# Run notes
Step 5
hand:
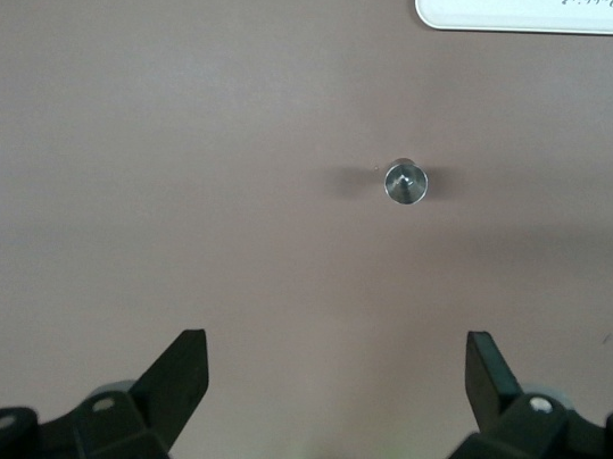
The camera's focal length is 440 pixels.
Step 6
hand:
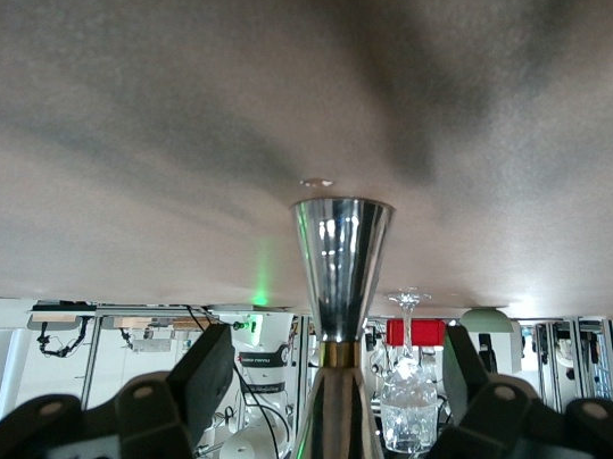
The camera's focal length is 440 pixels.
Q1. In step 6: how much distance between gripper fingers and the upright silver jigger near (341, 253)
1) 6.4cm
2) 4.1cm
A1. 2)

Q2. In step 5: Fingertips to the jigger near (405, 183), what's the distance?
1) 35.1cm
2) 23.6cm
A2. 1)

